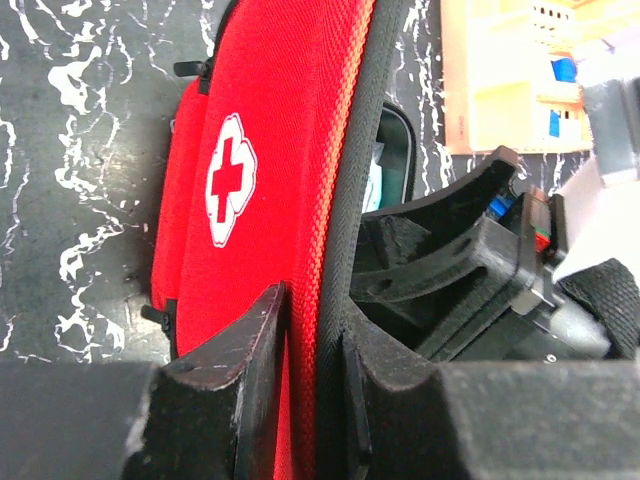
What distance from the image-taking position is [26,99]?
0.309 meters

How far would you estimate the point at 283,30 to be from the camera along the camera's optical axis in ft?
0.500

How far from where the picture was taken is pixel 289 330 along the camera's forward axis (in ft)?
0.405

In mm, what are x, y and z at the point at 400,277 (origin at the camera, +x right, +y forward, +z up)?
(30, 136, -12)

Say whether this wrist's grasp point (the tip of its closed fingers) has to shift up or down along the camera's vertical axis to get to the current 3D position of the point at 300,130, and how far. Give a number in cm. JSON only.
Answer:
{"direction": "up", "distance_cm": 5.7}

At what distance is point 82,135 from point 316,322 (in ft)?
1.032

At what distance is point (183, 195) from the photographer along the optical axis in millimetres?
306

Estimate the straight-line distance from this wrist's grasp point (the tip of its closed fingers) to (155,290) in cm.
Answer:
23.4

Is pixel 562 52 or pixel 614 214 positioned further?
pixel 562 52

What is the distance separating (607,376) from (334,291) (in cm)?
8.0

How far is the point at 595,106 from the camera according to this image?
0.370 ft

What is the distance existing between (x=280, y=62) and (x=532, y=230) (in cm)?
11.0

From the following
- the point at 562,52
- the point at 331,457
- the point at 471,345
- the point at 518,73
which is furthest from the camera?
the point at 562,52

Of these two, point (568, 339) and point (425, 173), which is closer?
point (568, 339)

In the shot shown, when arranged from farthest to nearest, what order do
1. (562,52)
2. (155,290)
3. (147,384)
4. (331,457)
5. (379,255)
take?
(562,52) → (155,290) → (379,255) → (331,457) → (147,384)

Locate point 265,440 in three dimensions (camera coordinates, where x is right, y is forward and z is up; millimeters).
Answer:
(-11, 87, -44)

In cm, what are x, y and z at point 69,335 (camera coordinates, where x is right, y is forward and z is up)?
(-21.0, 33.4, -8.0)

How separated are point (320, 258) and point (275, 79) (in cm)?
8.4

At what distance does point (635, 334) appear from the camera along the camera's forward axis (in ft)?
0.448

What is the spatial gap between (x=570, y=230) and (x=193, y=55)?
35.7cm

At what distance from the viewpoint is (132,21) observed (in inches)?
13.48

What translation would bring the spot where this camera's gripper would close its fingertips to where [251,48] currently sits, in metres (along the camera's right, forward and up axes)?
(-0.026, 0.030, 0.108)

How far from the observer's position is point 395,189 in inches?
16.38

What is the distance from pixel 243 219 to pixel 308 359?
8.2cm

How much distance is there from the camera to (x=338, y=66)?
11.0 centimetres

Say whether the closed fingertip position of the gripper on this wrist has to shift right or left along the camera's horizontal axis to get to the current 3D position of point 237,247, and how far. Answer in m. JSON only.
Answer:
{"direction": "left", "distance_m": 0.032}
